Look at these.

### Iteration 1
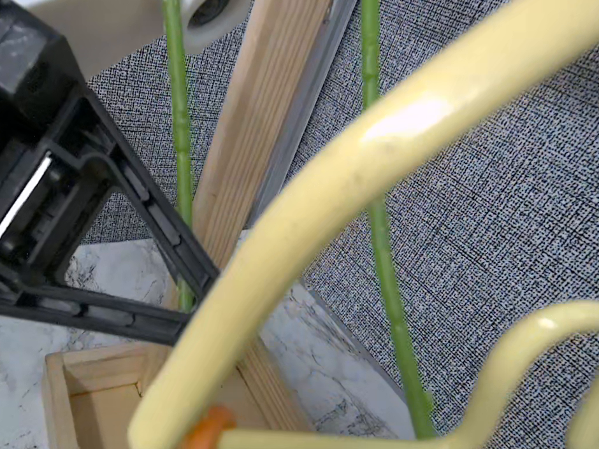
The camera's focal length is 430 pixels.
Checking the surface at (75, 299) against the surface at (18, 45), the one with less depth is the surface at (18, 45).
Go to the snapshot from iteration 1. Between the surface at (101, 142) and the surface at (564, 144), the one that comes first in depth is the surface at (101, 142).
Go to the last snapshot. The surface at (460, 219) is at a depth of 0.595 metres.

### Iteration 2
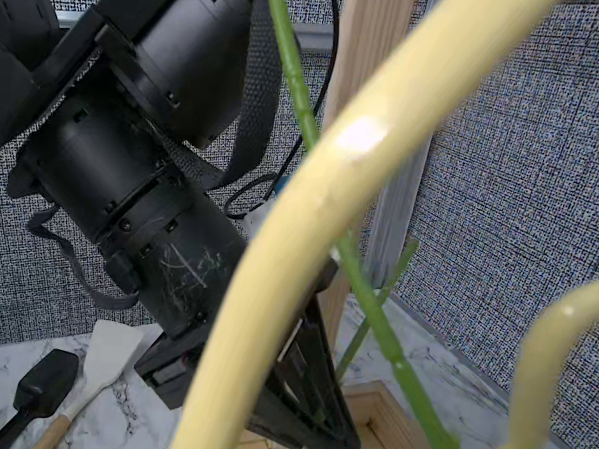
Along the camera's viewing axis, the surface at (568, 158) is 0.600 metres out.
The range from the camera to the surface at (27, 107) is 0.142 metres.

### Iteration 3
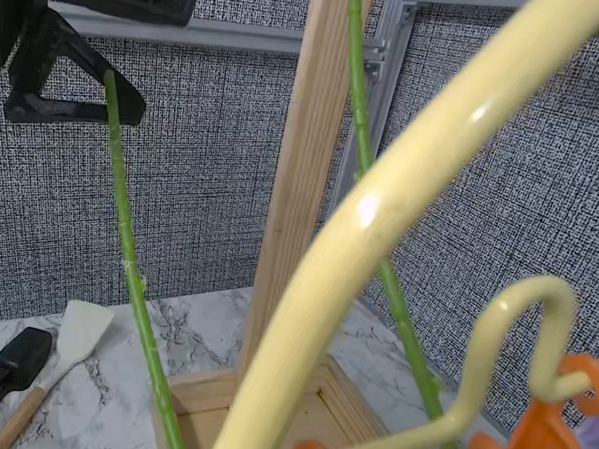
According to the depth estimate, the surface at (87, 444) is 0.429 metres from the camera.
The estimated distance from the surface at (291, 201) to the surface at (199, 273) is 0.393 metres.
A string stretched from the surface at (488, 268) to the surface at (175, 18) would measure 0.610 metres.
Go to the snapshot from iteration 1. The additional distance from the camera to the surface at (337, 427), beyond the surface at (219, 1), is 0.375 metres.
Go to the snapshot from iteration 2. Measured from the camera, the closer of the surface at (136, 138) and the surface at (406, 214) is the surface at (136, 138).

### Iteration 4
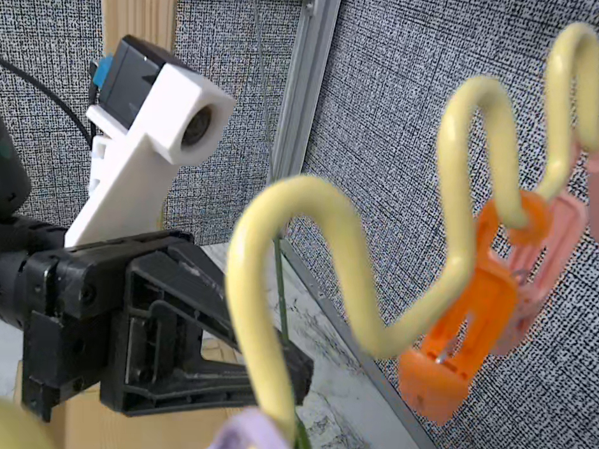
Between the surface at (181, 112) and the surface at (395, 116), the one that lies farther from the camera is the surface at (395, 116).
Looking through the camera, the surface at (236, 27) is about 0.620 metres away.
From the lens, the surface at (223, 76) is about 0.647 metres away.
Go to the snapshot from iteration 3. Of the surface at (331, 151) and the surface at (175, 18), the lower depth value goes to the surface at (175, 18).
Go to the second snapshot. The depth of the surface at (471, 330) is 0.722 metres.
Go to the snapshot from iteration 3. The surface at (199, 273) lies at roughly 0.745 metres from the camera.
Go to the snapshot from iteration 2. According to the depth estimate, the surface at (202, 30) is 0.155 metres from the camera.
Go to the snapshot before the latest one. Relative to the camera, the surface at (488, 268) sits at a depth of 0.678 metres.
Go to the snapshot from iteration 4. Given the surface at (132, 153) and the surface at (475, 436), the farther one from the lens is the surface at (475, 436).
